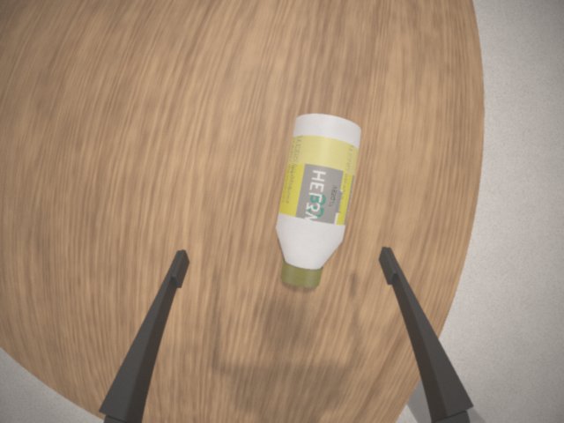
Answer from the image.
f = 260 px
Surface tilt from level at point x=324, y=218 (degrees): 12°
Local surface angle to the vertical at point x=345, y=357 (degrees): 90°
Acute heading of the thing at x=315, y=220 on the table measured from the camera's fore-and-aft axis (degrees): 12°
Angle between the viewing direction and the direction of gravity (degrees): 3°
